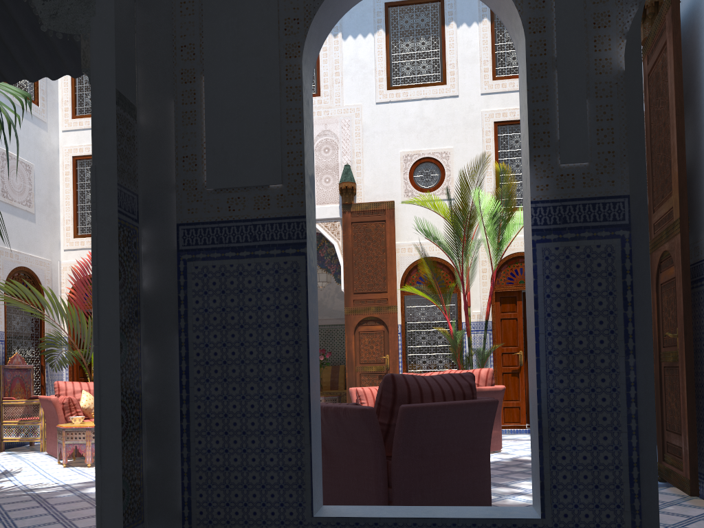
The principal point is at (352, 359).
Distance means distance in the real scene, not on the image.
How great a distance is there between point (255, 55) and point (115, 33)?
17.3 inches

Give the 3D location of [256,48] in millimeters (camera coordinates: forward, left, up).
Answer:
(1971, 312, 1017)

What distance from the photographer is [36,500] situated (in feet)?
11.3

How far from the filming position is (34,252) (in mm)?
6634

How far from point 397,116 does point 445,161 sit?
0.73m

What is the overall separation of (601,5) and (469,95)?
4982 millimetres

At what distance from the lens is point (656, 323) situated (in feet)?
11.1

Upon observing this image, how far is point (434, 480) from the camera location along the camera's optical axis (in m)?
2.59

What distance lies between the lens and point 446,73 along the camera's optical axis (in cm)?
650

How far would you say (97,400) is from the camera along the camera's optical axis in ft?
5.65

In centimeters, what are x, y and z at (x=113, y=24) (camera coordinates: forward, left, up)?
(174, 69, 97)

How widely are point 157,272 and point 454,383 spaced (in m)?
1.39

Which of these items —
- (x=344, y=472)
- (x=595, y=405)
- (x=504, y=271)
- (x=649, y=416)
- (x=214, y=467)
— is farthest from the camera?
(x=504, y=271)

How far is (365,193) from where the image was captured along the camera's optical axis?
661 centimetres

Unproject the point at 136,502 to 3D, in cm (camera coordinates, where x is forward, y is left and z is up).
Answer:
(195, 70, -46)

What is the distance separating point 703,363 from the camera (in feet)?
9.78

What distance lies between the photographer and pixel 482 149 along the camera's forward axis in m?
6.43

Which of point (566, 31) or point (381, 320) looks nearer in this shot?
point (566, 31)

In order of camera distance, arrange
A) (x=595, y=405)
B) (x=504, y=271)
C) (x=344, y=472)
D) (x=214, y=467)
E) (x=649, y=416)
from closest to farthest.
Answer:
(x=649, y=416)
(x=595, y=405)
(x=214, y=467)
(x=344, y=472)
(x=504, y=271)

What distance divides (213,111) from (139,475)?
123 cm

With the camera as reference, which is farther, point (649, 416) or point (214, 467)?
point (214, 467)

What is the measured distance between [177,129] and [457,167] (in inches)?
195

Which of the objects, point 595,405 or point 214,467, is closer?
point 595,405
